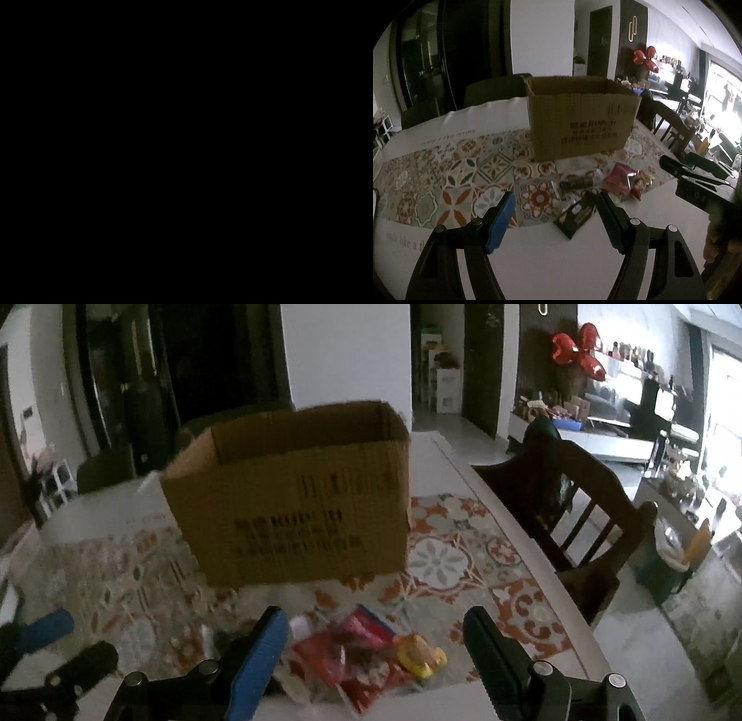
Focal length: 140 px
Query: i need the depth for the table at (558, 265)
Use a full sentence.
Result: From the look of it, the table at (558, 265) is 0.160 metres from the camera.
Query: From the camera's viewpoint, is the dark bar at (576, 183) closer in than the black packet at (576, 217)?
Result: nope
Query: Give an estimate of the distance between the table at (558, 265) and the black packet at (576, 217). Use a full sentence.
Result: A string stretched from the table at (558, 265) to the black packet at (576, 217) would measure 0.083 metres.
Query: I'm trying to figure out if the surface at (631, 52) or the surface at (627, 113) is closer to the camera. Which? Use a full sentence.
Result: In this photo, of the surface at (631, 52) and the surface at (627, 113), the one closer to the camera is the surface at (627, 113).
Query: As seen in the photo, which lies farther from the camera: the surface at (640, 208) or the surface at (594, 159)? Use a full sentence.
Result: Of the pair the surface at (640, 208) and the surface at (594, 159), the one farther out is the surface at (594, 159).
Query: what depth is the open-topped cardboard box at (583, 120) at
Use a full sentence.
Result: From the look of it, the open-topped cardboard box at (583, 120) is 0.254 metres from the camera.
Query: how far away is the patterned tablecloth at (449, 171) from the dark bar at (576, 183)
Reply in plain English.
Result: Straight-line distance, the dark bar at (576, 183) to the patterned tablecloth at (449, 171): 0.307 metres.
